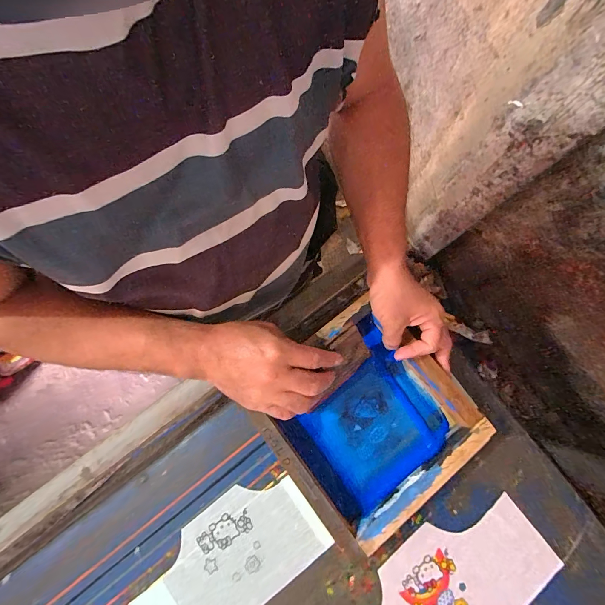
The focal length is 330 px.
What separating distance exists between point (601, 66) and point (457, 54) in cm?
36.2

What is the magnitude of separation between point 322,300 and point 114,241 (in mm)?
296

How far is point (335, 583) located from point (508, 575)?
8.93 inches

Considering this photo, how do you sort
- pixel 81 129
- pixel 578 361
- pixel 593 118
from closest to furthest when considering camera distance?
pixel 81 129 < pixel 593 118 < pixel 578 361

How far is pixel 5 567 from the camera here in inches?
19.45

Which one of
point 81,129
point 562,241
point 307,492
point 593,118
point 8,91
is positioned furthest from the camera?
point 562,241

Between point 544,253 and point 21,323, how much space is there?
1.115 meters

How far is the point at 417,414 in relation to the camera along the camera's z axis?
0.467 metres

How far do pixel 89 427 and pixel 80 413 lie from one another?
70 mm

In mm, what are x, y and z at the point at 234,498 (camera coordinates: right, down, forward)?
(-91, 262, 454)

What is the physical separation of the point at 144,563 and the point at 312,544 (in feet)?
0.718

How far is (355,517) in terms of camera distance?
436mm

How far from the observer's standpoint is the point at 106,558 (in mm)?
446

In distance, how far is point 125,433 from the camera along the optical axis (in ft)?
1.552

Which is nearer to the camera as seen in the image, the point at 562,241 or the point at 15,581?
the point at 15,581

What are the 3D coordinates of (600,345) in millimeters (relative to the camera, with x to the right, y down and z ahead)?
(868, 121, 940)

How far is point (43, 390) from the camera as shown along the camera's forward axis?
1.356 meters

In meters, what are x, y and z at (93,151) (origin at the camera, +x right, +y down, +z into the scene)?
(-0.135, -0.099, 0.209)

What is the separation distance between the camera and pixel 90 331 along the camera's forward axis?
34.9 cm

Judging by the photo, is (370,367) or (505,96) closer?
(370,367)

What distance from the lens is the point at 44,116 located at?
0.184 m

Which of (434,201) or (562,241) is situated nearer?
(562,241)

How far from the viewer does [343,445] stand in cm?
46.2
